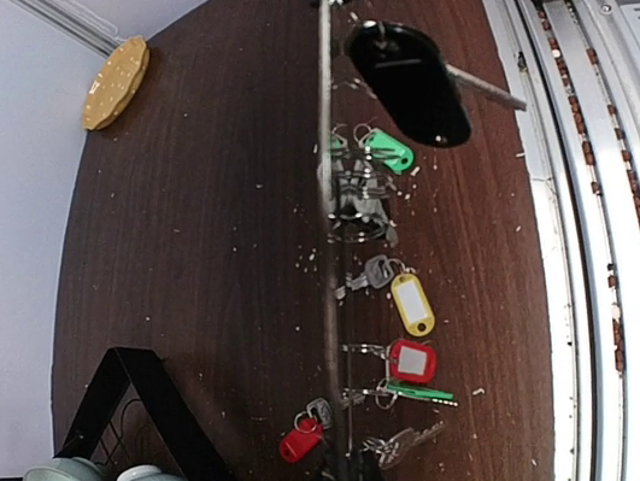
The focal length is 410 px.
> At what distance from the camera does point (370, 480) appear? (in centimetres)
Maybe 7.2 centimetres.
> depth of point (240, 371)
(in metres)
0.354 metres.
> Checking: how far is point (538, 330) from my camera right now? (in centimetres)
About 23.9 centimetres from the camera.
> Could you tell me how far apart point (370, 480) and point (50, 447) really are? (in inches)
It's about 27.7 inches.
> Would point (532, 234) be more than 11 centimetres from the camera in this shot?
Yes
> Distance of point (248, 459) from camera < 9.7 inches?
No
